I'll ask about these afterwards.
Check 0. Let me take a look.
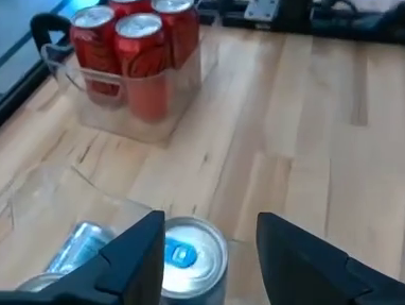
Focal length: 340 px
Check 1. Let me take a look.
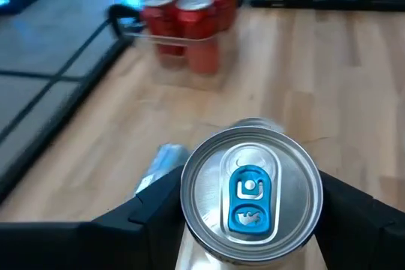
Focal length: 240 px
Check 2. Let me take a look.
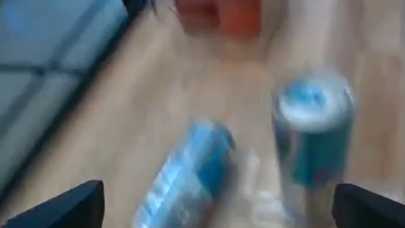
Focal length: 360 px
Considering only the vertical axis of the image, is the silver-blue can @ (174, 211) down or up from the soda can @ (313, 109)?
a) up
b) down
b) down
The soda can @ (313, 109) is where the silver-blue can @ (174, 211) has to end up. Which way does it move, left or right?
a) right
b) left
a) right
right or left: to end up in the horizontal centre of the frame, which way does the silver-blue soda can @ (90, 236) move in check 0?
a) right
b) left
a) right
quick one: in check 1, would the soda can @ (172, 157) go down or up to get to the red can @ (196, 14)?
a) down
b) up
b) up
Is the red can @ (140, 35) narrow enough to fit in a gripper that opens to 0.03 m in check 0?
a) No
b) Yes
a) No
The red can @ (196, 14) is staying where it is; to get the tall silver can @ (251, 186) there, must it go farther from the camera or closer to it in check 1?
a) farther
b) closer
a) farther
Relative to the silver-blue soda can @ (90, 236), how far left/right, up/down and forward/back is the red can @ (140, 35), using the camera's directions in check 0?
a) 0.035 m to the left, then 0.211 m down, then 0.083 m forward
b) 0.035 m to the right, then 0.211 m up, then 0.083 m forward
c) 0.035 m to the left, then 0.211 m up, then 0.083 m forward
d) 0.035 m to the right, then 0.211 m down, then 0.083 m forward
b) 0.035 m to the right, then 0.211 m up, then 0.083 m forward
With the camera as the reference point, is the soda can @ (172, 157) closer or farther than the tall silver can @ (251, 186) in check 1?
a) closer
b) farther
b) farther
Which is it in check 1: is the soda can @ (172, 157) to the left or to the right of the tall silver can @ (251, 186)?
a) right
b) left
b) left
